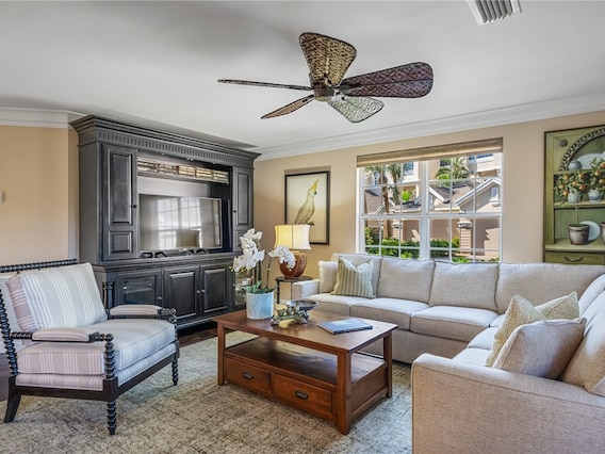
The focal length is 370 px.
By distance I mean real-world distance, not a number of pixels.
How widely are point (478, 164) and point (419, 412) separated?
309 cm

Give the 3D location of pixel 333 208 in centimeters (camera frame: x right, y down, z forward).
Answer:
(42, -25, 491)

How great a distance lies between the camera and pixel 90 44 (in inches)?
92.4

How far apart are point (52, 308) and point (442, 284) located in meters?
3.24

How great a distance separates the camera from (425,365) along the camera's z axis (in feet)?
5.30

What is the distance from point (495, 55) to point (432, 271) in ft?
6.90

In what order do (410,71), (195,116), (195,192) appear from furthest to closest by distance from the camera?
1. (195,192)
2. (195,116)
3. (410,71)

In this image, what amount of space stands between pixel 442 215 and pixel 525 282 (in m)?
1.22

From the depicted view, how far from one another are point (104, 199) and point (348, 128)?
9.00 ft

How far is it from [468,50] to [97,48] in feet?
7.82

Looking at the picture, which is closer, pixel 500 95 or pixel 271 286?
pixel 500 95

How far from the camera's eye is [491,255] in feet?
12.7

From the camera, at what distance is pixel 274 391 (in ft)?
8.35

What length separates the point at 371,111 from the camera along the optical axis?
2685 mm

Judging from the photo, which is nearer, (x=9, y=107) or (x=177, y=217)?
(x=9, y=107)

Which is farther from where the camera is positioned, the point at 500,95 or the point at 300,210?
the point at 300,210

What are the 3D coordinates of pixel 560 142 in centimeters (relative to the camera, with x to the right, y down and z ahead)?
(240, -79, 334)

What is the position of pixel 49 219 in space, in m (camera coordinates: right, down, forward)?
(-2.58, -0.08, 3.86)

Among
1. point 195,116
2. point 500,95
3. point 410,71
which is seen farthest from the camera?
point 195,116

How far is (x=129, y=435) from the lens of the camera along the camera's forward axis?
2219mm

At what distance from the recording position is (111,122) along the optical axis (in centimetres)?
370

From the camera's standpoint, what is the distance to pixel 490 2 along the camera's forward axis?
1.74 meters

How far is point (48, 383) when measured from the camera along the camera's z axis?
2.33 m
